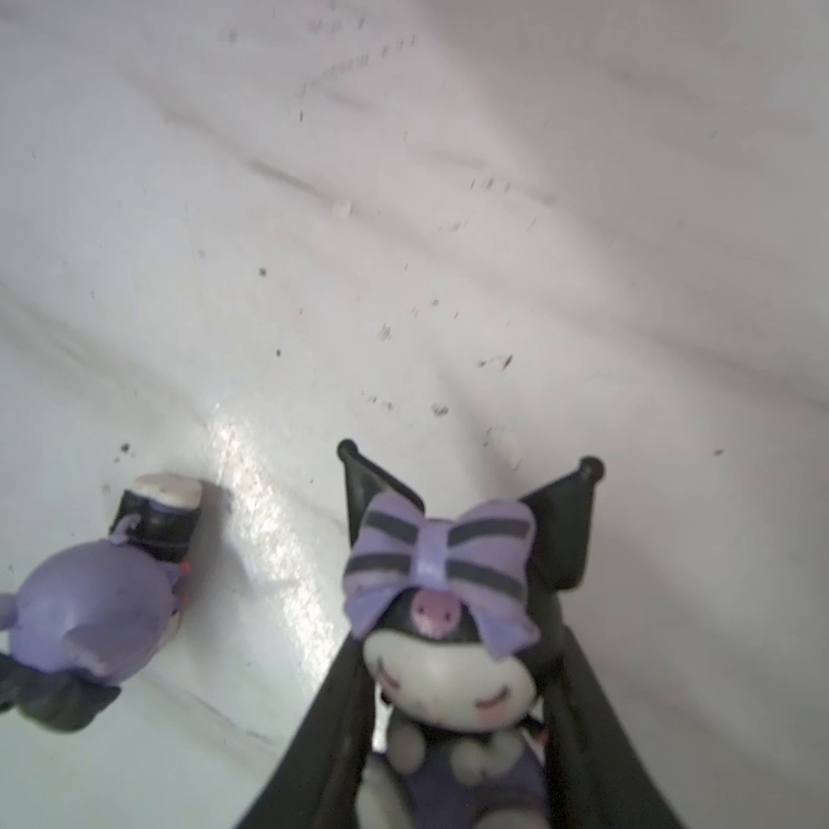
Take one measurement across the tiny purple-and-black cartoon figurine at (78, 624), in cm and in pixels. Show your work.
Real size ~ 3.5 cm
Endpoints: (43, 562), (118, 693)
Size in pixels = sqrt((118 - 43)**2 + (693 - 562)**2) = 151 px
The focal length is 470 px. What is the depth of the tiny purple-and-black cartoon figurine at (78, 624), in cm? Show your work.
Depth = focal length * real size / size in pixels = 470 * 3.5 / 151 = 10.9 cm
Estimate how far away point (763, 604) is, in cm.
12.9
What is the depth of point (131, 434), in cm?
15.5
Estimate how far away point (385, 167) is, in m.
0.167
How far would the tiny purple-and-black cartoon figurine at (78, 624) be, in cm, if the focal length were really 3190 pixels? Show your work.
Depth = focal length * real size / size in pixels = 3190 * 3.5 / 151 = 73.9 cm
